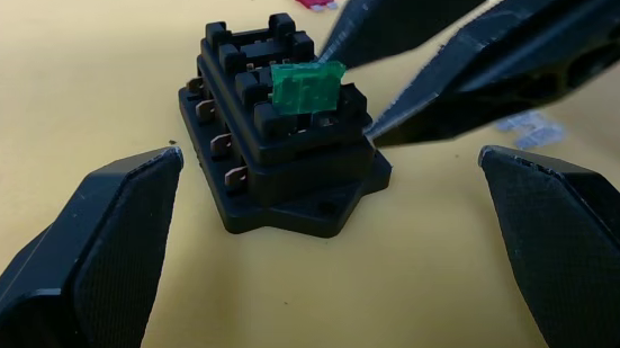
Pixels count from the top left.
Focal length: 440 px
the green fuse real width: 0.7 in
viewer distance to the fuse box: 4.4 in
